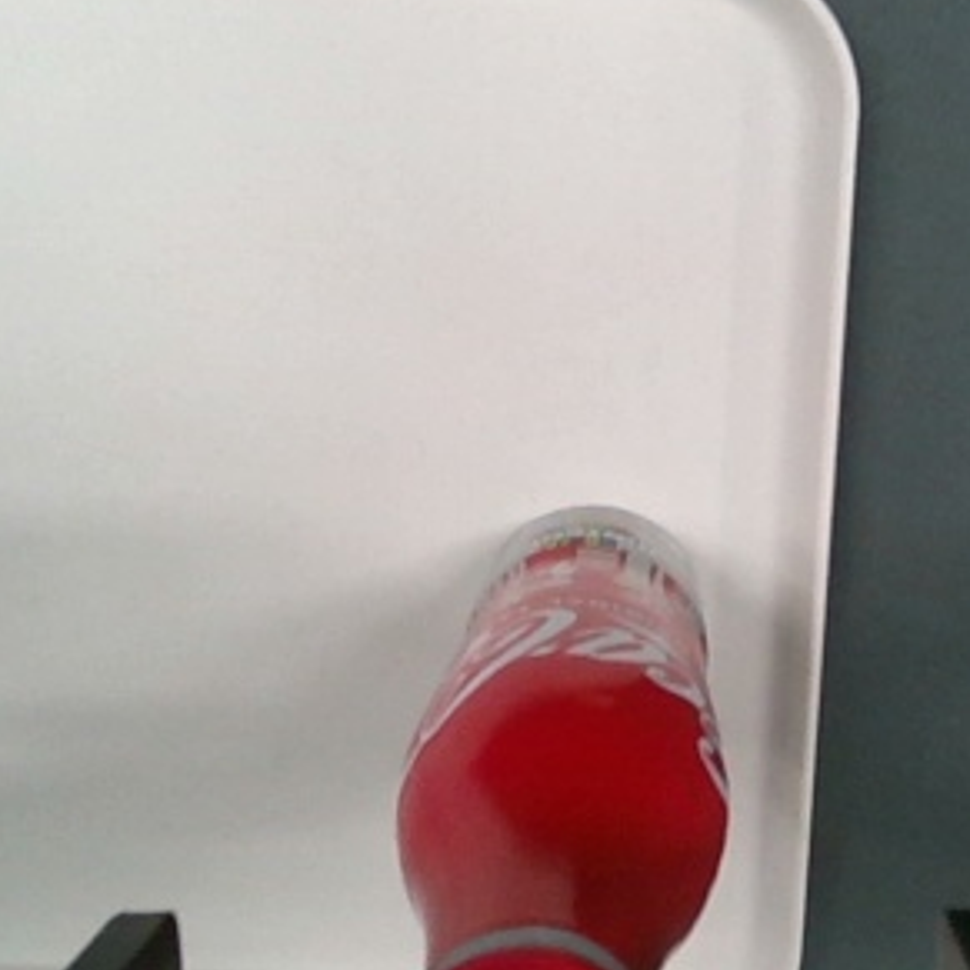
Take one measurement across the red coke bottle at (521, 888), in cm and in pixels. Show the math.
True span ≈ 4.2 cm
Opposite edges: (403, 883), (706, 898)
Apparent span = sqrt((706 - 403)^2 + (898 - 883)^2) = 303 px
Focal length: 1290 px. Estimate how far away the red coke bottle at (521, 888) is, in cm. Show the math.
Depth = focal length * true span / apparent span = 1290 * 4.2 / 303 = 17.9 cm
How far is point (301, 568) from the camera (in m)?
0.304
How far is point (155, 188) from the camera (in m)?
0.286
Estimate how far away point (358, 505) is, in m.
0.301
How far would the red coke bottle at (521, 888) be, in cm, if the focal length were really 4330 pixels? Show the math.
Depth = focal length * true span / apparent span = 4330 * 4.2 / 303 = 60.0 cm
